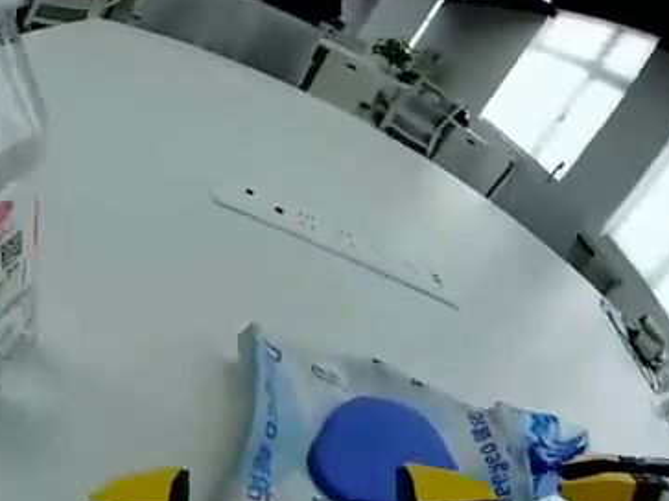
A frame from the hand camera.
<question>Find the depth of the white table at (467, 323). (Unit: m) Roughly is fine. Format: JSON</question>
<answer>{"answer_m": 0.40}</answer>
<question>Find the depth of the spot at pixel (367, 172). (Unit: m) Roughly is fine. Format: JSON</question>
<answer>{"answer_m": 0.60}</answer>
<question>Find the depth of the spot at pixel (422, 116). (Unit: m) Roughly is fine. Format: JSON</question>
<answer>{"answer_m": 3.08}</answer>
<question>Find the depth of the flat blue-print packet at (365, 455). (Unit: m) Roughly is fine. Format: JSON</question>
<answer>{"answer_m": 0.19}</answer>
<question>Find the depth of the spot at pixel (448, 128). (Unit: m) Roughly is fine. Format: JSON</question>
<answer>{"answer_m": 3.11}</answer>
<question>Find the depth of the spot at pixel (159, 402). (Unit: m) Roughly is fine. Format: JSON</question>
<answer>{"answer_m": 0.17}</answer>
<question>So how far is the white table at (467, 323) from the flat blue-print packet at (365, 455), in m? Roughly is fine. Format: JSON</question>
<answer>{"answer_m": 0.25}</answer>
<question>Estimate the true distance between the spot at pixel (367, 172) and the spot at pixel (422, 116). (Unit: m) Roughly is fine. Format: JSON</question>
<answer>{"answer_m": 2.77}</answer>
